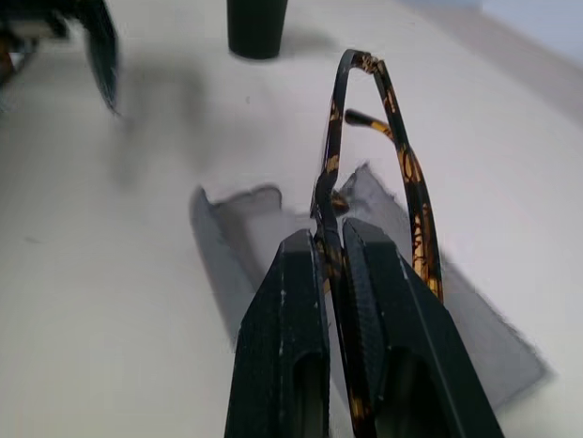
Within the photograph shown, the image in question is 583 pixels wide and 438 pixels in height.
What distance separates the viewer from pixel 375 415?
0.206 ft

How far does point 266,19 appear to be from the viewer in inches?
15.12

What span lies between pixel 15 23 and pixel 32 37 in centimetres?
1.1

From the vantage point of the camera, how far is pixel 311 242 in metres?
0.080

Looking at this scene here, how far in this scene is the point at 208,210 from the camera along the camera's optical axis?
237 millimetres

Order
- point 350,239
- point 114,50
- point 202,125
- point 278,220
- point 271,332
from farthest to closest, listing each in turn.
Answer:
point 202,125 → point 278,220 → point 114,50 → point 350,239 → point 271,332

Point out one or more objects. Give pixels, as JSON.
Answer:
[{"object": "glasses", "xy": [409, 165]}, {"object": "case", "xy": [276, 246]}]

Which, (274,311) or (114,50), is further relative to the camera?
(114,50)

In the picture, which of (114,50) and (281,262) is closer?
(281,262)

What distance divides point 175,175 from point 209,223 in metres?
0.057

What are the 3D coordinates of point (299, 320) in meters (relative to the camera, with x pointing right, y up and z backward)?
(0.001, -0.017, -0.062)

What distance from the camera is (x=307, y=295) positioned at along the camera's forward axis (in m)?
0.066

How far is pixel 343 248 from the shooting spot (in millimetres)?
88

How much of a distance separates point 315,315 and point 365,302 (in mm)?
11

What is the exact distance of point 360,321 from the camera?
0.226ft

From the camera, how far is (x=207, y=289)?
19.9 cm

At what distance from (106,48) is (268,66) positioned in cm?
24.2

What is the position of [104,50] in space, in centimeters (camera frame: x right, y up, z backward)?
(-10.2, 9.2, -19.8)
